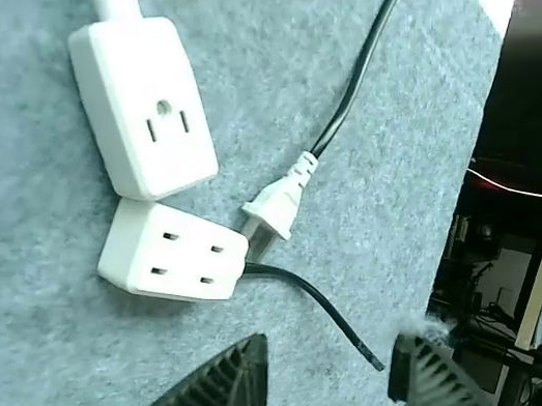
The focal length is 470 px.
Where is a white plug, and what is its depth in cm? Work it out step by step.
Position in the image: (133, 69)
Opposite edges: (87, 113), (193, 75)
Apparent span = √((193 - 87)² + (113 - 75)²) = 113 px
Actual span ≈ 3.6 cm
Distance = focal length × actual span / apparent span = 470 × 3.6 / 113 = 15.0 cm
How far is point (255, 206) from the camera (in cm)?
21.9
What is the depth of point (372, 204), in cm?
32.0
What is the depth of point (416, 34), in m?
0.301
